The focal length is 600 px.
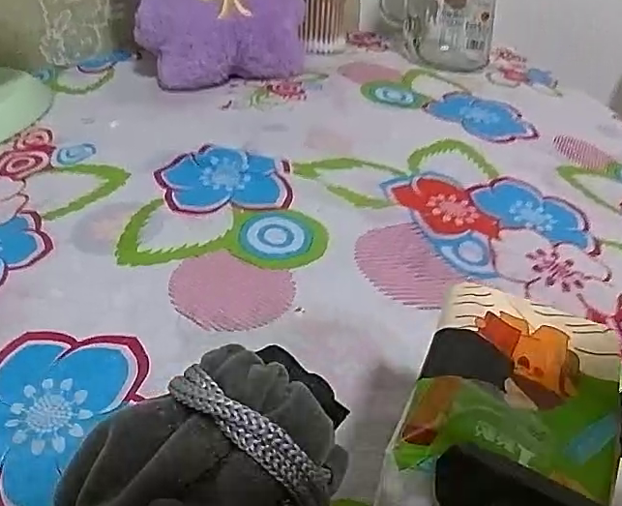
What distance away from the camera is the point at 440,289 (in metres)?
0.267

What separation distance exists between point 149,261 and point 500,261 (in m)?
0.171

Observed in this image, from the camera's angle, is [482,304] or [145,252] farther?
[145,252]

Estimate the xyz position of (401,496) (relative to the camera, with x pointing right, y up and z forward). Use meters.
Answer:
(0.021, -0.051, 0.121)

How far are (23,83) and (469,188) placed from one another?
0.343 metres

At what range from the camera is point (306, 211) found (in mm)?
312

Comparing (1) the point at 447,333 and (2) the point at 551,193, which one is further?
(2) the point at 551,193

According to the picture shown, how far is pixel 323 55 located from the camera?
54.4 cm

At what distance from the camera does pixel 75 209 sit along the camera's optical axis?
308 millimetres

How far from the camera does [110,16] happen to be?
53.0cm

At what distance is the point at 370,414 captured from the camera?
8.11 inches

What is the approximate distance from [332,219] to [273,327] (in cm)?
8.8

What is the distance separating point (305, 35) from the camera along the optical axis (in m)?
0.541

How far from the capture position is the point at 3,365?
0.212 meters

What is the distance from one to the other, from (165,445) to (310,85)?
1.332ft

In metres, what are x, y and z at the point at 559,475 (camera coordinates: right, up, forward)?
(0.058, -0.045, 0.118)

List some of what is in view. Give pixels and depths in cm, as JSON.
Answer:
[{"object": "grey drawstring pouch", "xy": [208, 493], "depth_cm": 9.9}, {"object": "floral tablecloth", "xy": [227, 252], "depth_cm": 28.0}]

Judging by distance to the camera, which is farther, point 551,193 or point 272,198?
point 551,193
